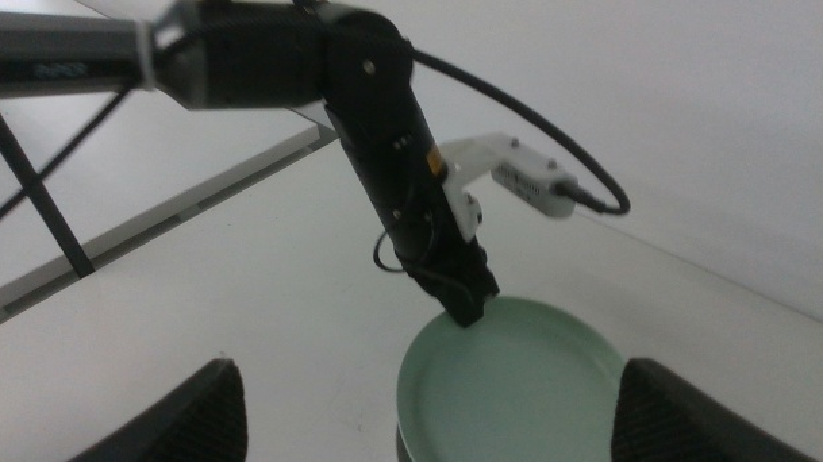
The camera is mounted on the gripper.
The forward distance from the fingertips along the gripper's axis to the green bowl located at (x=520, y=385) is 0.312 m.
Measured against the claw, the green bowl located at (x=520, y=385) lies right.
